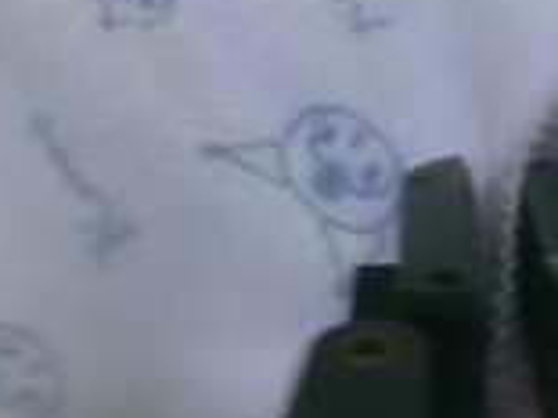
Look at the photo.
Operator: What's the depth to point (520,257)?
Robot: 0.090 m
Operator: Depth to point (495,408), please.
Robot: 0.094 m
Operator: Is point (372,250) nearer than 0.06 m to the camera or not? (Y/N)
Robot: N
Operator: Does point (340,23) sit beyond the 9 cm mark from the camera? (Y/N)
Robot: Y
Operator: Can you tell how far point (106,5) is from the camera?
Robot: 0.139 m
